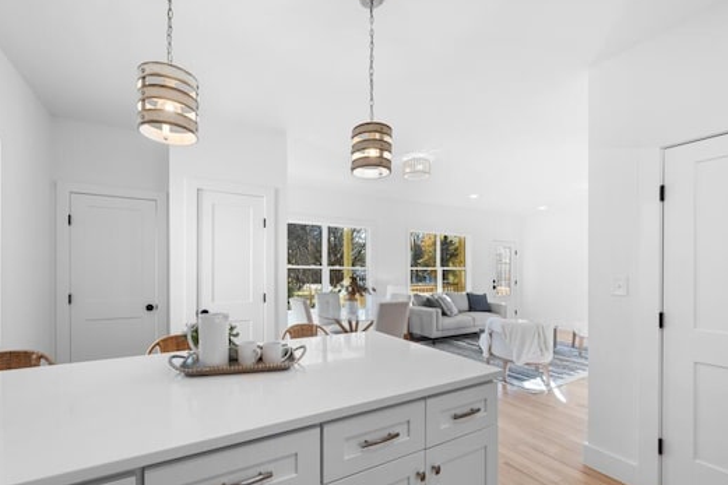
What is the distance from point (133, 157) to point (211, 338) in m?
2.90

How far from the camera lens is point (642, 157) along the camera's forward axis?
7.67 ft

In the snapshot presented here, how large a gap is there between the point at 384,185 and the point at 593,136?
3.74 metres

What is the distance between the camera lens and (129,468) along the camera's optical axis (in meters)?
0.72

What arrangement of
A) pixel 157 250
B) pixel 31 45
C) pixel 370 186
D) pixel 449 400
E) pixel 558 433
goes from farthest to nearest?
pixel 370 186
pixel 157 250
pixel 558 433
pixel 31 45
pixel 449 400

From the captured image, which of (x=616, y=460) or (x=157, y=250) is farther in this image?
(x=157, y=250)

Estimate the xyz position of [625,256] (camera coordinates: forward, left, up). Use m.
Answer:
(2.39, -1.60, -0.10)

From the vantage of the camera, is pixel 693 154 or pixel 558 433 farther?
pixel 558 433

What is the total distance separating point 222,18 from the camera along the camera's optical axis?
194 cm

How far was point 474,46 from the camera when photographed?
2292 mm

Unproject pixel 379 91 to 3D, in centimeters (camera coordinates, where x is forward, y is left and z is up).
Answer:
(283, -10, 115)

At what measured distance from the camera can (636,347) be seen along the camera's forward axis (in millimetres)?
2299

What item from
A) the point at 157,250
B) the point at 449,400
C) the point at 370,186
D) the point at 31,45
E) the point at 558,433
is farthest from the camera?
the point at 370,186

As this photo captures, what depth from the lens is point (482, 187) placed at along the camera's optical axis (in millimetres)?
6491

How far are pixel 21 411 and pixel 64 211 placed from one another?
9.17 feet

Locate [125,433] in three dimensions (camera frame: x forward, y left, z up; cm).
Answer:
(82, 60, -48)

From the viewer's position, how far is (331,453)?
1023 millimetres

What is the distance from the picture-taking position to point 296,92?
2820 mm

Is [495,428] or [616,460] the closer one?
[495,428]

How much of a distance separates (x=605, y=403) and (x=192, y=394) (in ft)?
8.29

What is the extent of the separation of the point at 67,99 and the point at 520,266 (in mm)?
9006

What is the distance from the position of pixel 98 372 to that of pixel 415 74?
2.54 meters

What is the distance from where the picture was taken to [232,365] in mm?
1361
